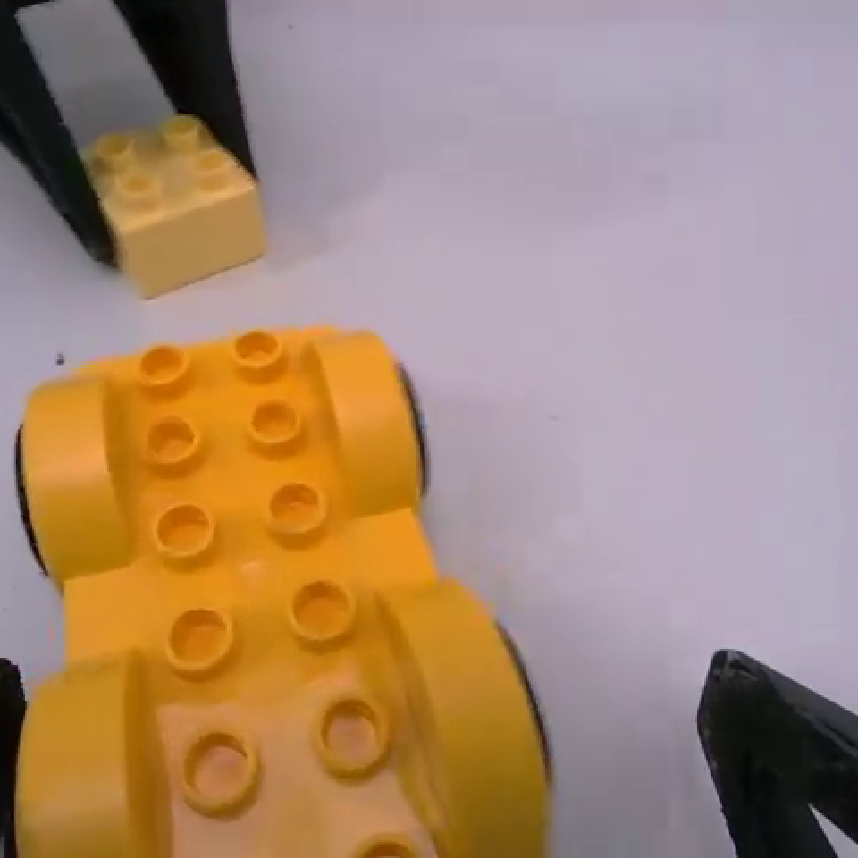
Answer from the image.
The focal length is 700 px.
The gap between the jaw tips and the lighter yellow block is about 10.6 centimetres.
